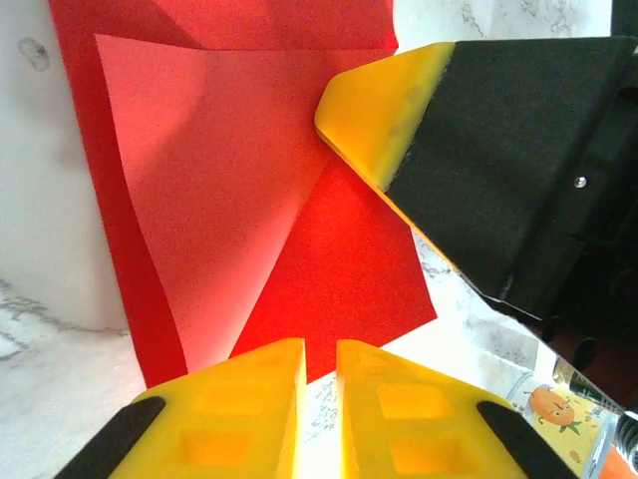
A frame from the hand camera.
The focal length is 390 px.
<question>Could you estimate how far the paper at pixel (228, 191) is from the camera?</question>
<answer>Approximately 3.9 in.</answer>
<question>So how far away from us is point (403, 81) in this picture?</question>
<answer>Approximately 3.4 in.</answer>
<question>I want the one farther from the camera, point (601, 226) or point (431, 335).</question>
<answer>Point (431, 335).</answer>
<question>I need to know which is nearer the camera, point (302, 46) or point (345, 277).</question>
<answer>Point (302, 46).</answer>
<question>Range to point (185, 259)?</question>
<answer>Approximately 3.7 in.</answer>
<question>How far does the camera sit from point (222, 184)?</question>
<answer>Approximately 3.9 in.</answer>
